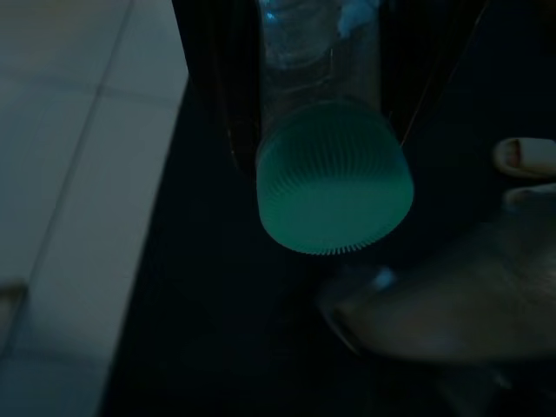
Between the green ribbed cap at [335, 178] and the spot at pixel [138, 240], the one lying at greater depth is the spot at pixel [138, 240].
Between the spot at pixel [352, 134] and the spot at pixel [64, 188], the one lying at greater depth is the spot at pixel [64, 188].
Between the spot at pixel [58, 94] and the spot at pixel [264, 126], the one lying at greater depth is the spot at pixel [58, 94].
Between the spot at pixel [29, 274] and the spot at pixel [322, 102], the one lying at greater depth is the spot at pixel [29, 274].
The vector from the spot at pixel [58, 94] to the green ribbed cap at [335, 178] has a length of 96.4 cm.
